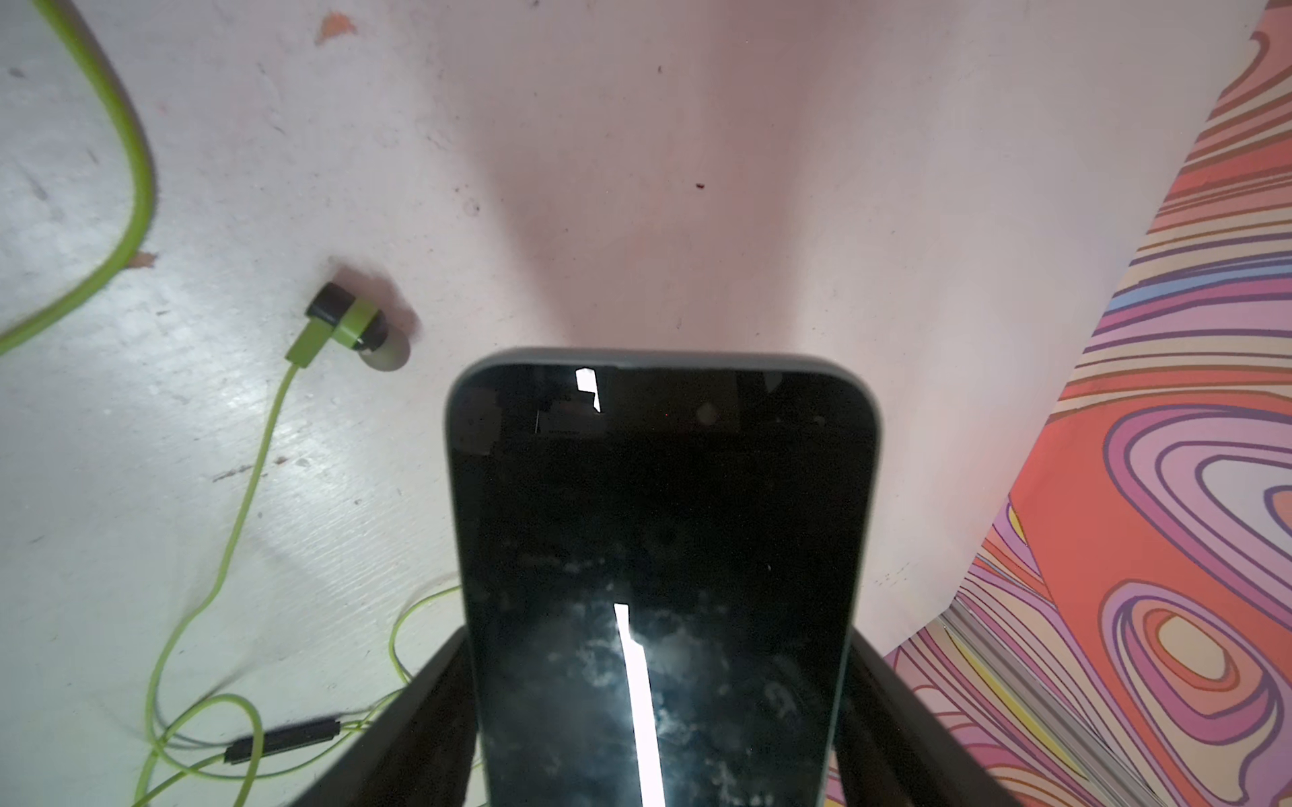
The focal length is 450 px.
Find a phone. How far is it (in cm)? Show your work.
Position in the image: (661, 485)
Endpoints: (461, 579), (857, 579)
Span in the image = 857 - 461 = 396 px
Real span ≈ 7.0 cm
Distance from the camera = focal length · real span / span in the image = 450 · 7.0 / 396 = 8.0 cm
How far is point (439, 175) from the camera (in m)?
0.11
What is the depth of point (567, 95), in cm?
11.4
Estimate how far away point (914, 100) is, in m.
0.16
